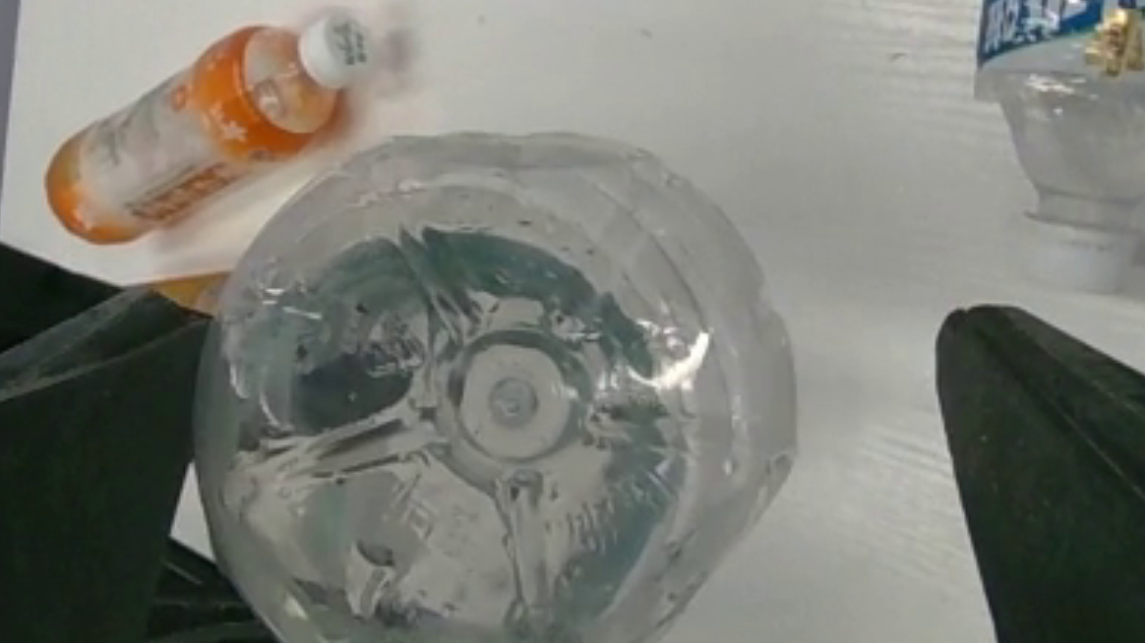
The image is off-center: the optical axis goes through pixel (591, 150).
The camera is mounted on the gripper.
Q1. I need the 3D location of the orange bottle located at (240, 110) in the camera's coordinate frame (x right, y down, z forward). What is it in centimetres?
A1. (-15.9, -1.8, 57.8)

